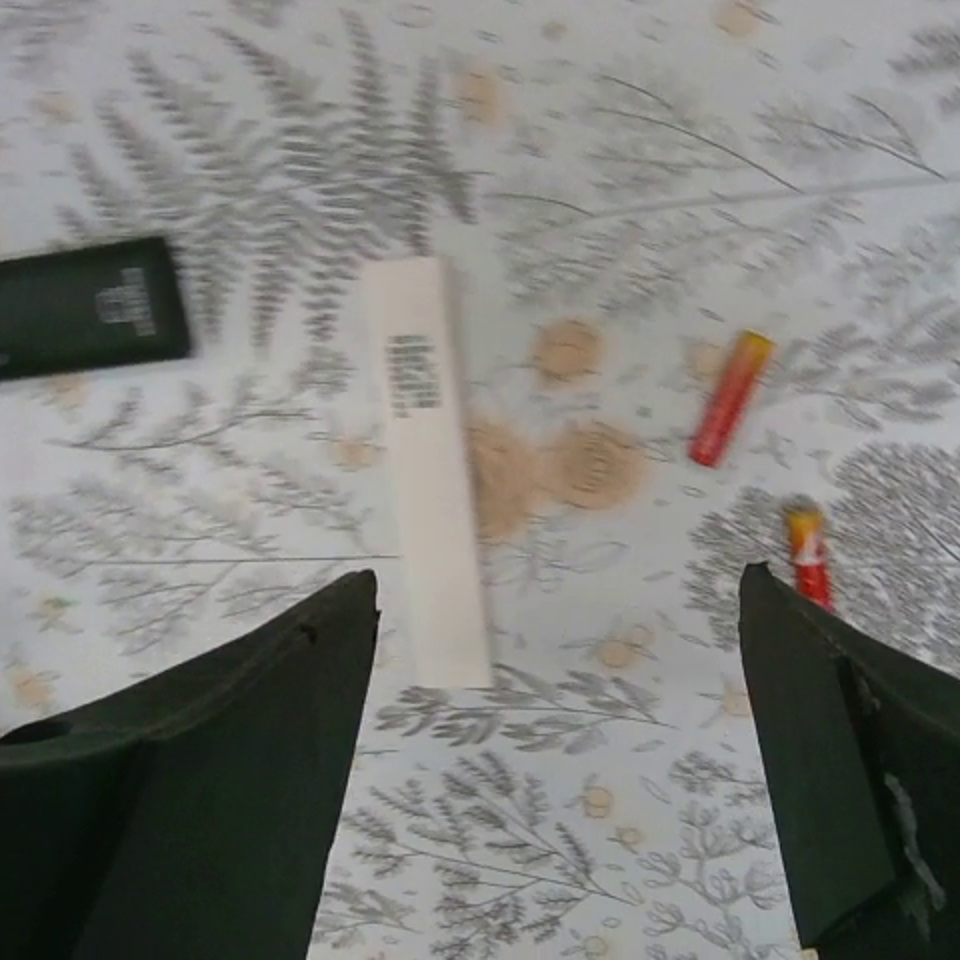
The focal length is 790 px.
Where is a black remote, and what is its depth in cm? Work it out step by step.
Pixel: (87, 309)
Endpoints: (44, 255), (58, 370)
Size in pixels = √((58 - 44)² + (370 - 255)²) = 116 px
Actual size ≈ 3.8 cm
Depth = focal length · actual size / size in pixels = 790 · 3.8 / 116 = 25.9 cm
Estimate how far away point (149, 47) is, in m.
0.245
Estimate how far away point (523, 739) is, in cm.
29.2
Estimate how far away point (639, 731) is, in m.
0.285
